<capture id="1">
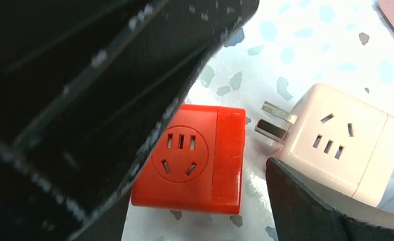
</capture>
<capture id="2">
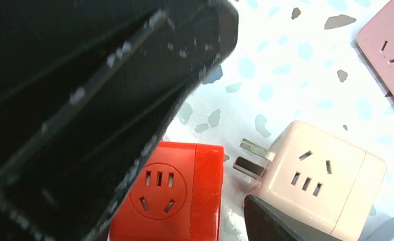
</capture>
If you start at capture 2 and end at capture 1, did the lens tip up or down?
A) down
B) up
A)
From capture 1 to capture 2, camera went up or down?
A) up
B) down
A)
